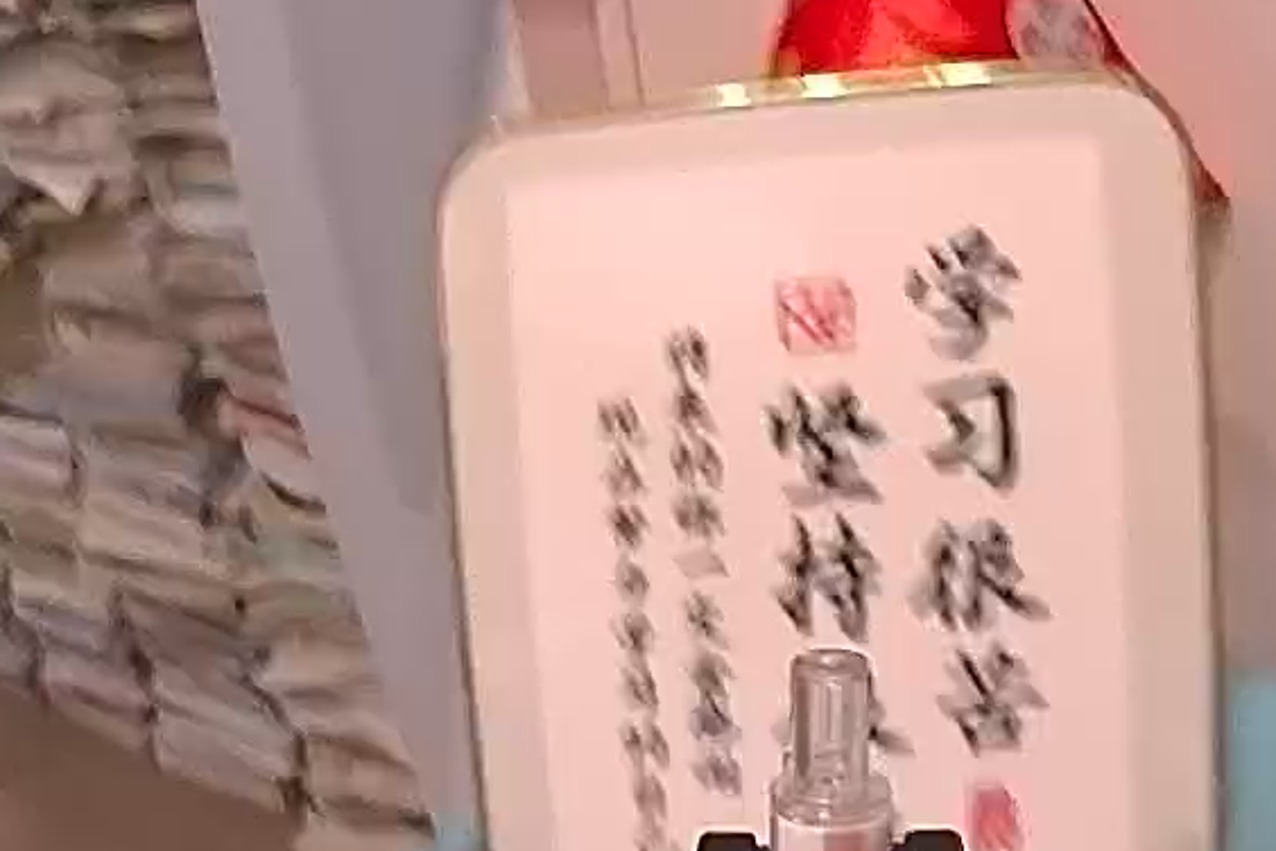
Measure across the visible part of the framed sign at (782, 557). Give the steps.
Real size ≈ 18.8 cm
Endpoints: (463, 576), (1208, 532)
Apparent size = √((1208 - 463)² + (576 - 532)²) = 746 px
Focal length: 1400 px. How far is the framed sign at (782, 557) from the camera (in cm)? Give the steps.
Depth = focal length × real size / apparent size = 1400 × 18.8 / 746 = 35.3 cm
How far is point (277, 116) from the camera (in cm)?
70.5
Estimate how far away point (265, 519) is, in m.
1.052
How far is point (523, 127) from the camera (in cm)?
34.3
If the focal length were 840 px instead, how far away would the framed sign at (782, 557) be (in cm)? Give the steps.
Depth = focal length × real size / apparent size = 840 × 18.8 / 746 = 21.2 cm
